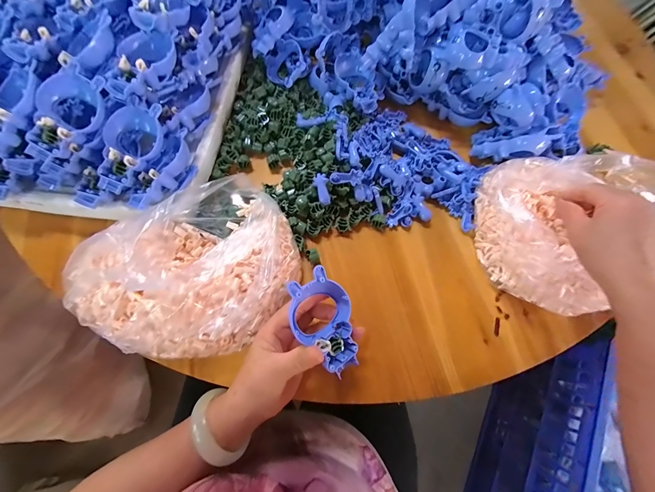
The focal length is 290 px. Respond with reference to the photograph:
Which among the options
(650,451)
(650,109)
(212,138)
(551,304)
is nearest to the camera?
(650,451)

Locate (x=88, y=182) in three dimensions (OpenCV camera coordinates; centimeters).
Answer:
(-26.9, -7.2, 32.5)

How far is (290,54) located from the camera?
0.437m

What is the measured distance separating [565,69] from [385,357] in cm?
45.9

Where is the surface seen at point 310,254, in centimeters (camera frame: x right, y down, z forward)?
(-2.1, 1.0, 34.8)

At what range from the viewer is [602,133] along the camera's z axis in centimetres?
48.1

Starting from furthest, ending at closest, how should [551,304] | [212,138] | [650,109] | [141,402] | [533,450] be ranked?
1. [141,402]
2. [533,450]
3. [650,109]
4. [212,138]
5. [551,304]

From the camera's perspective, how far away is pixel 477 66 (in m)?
0.374

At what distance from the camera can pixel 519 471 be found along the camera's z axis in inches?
29.97

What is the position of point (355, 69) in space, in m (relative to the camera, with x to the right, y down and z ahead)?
(0.043, -0.273, 0.446)

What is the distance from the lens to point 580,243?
0.270 metres

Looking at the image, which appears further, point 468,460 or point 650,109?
point 468,460

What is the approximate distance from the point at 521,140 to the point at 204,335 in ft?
1.516

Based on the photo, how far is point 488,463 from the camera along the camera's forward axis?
876 millimetres

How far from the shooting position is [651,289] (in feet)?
0.747

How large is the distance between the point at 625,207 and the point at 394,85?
12.96 inches

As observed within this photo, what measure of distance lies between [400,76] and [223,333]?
0.437 m

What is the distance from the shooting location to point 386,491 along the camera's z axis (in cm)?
37.4

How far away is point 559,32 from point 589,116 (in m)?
0.147

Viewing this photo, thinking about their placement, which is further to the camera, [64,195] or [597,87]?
[597,87]

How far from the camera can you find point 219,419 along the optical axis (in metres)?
0.267

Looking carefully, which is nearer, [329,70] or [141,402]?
[329,70]

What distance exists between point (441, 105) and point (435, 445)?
1.041 metres
